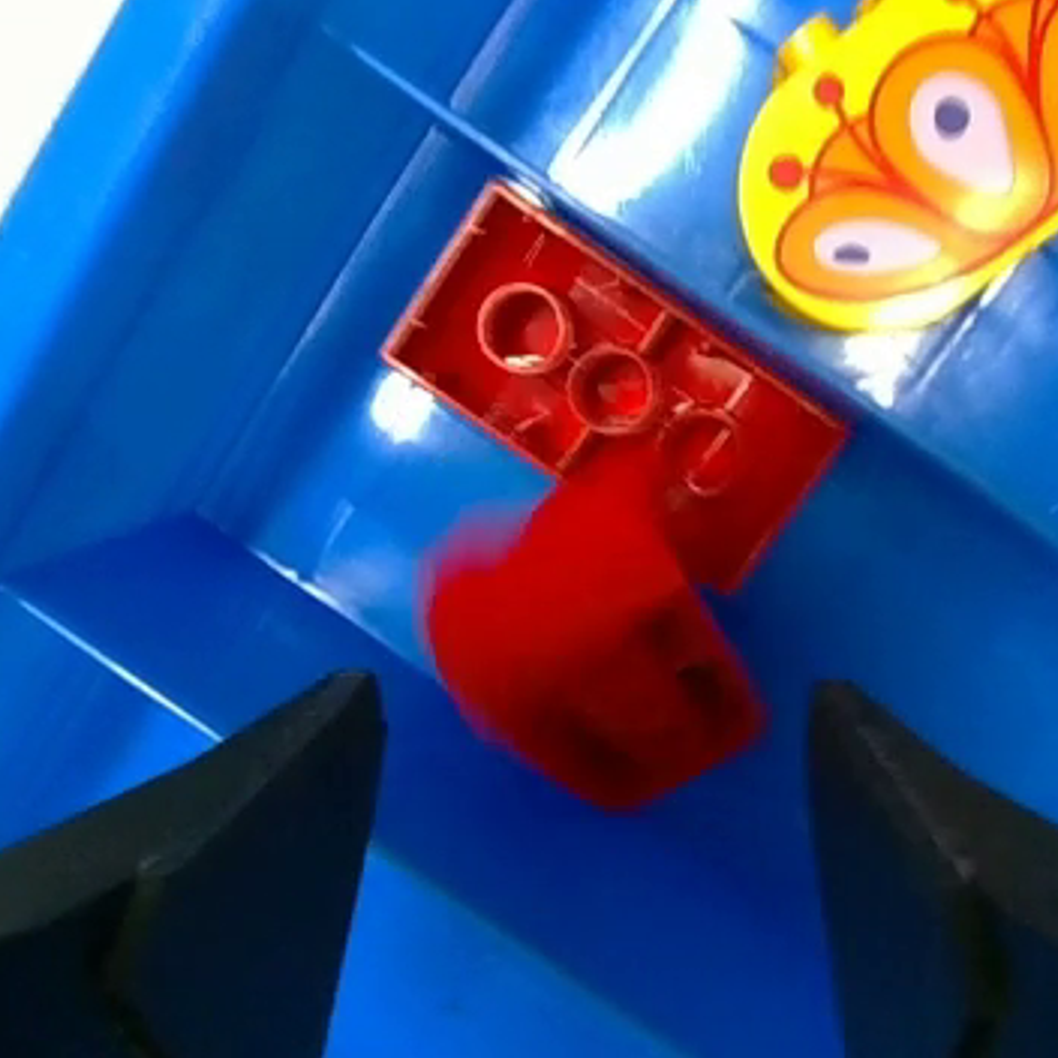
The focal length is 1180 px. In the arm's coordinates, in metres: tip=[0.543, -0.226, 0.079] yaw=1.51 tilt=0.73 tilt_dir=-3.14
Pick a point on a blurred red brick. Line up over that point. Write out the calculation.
Blurred red brick: pixel (584, 644)
Spot straight below the gripper: (611, 644)
Error right in the picture ≈ -0.004 m
Error up in the picture ≈ 0.000 m
Picture right, in the arm's axes = (cos(yaw), sin(yaw)) = (cos(1.51), sin(1.51)) = (0.061, 0.998)
Picture up, in the arm's axes = (-sin(yaw), cos(yaw)) = (-0.998, 0.061)
Move = error right * picture right + error up * picture up = -0.004 * (0.061, 0.998) + 0.000 * (-0.998, 0.061) = (0.000, -0.004) m
Goal = tip + move = (0.543, -0.226) + (0.000, -0.004) = (0.543, -0.230) m
Distance to move = sqrt(0.000^2 + (-0.004)^2) = 0.004 m
Lined up before the move (within 0.02 m)? 0.004 < 0.02, so yes
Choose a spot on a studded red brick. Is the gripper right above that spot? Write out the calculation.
Studded red brick: pixel (611, 398)
Spot straight below the gripper: (611, 644)
Error right in the picture ≈ 0.001 m
Error up in the picture ≈ 0.037 m
Picture right, in the arm's axes = (cos(yaw), sin(yaw)) = (cos(1.51), sin(1.51)) = (0.061, 0.998)
Picture up, in the arm's axes = (-sin(yaw), cos(yaw)) = (-0.998, 0.061)
Move = error right * picture right + error up * picture up = 0.001 * (0.061, 0.998) + 0.037 * (-0.998, 0.061) = (-0.037, 0.003) m
Goal = tip + move = (0.543, -0.226) + (-0.037, 0.003) = (0.506, -0.223) m
Distance to move = sqrt((-0.037)^2 + 0.003^2) = 0.037 m
Lined up (within 0.02 m)? 0.037 >= 0.02, so no
